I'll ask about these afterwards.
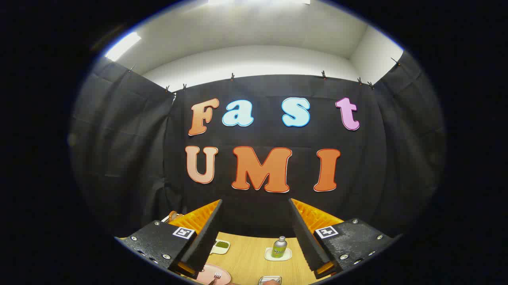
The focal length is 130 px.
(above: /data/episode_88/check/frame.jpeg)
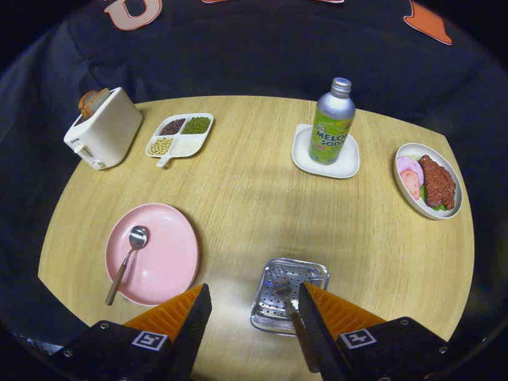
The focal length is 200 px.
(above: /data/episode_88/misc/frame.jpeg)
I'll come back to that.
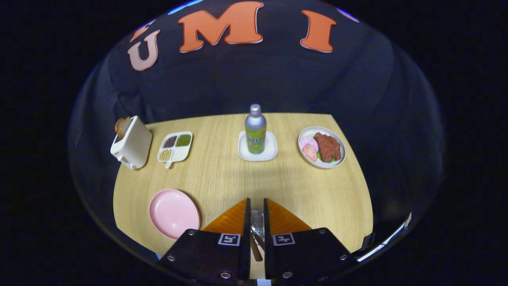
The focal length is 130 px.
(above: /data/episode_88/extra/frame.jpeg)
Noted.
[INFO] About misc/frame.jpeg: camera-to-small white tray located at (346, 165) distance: 36.9 centimetres
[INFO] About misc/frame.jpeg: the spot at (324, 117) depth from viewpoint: 27.5 centimetres
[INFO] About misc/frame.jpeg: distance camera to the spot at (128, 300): 28.6 centimetres
